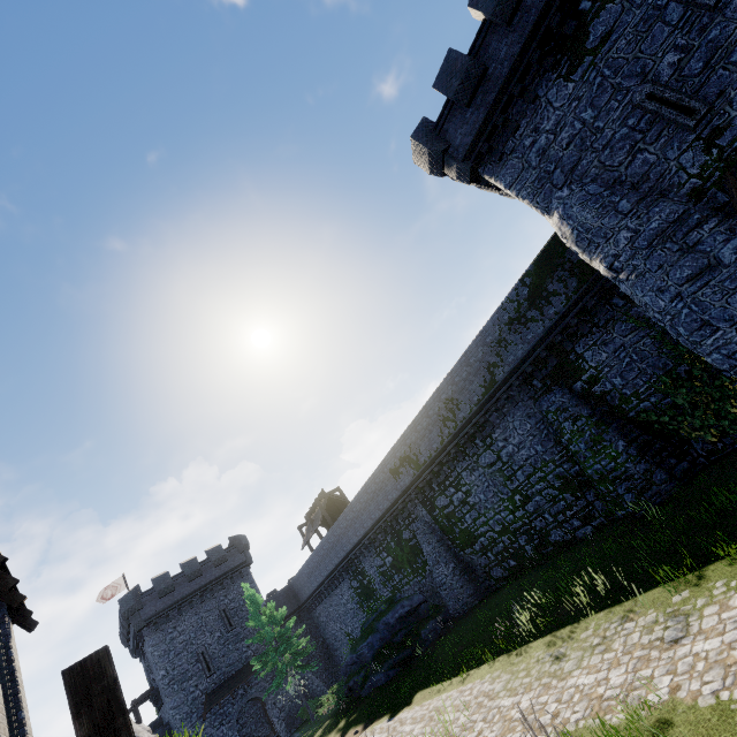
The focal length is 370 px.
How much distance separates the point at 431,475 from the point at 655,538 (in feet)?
45.4

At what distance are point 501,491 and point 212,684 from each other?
30.7 metres

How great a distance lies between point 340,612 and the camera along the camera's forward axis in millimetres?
35500

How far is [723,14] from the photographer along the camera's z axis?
9812 mm

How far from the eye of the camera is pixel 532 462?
1911 cm

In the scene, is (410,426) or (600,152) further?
(410,426)

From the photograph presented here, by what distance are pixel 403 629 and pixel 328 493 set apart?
51.0 feet

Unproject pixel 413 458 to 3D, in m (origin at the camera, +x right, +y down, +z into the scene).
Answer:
(3.00, 5.96, 24.30)

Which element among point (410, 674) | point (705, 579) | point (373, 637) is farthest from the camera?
point (373, 637)

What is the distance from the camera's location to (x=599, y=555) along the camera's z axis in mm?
13656

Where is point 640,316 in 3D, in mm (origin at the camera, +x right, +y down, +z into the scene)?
(10930, -2103, 14789)

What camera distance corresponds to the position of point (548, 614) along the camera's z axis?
1159cm

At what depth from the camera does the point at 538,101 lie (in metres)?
13.2

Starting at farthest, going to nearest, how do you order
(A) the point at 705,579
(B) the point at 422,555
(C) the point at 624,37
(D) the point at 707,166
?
(B) the point at 422,555 > (C) the point at 624,37 > (D) the point at 707,166 > (A) the point at 705,579

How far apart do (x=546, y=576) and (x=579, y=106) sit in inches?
705

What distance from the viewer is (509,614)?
15859mm

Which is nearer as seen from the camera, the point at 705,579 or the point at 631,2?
the point at 705,579

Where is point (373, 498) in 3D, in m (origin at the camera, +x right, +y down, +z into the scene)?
(0.39, 9.84, 28.00)

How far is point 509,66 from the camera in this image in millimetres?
13180

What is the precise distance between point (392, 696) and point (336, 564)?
15539 millimetres

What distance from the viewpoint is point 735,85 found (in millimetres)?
9906

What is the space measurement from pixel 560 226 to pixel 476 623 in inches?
733

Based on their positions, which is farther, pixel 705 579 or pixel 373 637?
pixel 373 637
